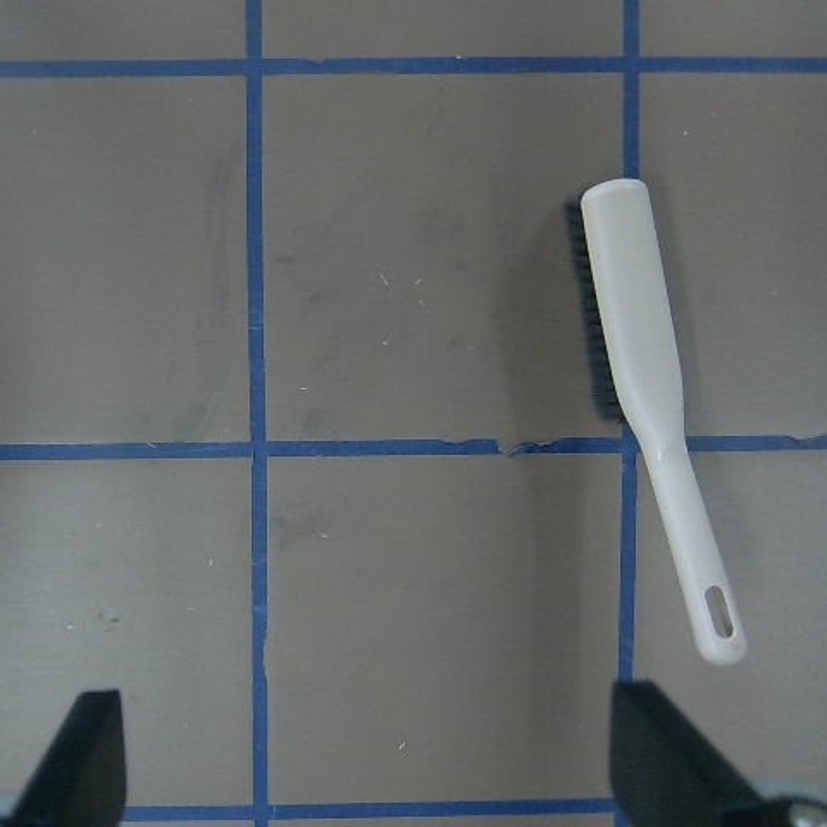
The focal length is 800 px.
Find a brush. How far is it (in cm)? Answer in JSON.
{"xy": [614, 240], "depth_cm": 45.9}
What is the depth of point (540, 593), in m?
0.515
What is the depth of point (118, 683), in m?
0.515
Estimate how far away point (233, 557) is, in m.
0.511
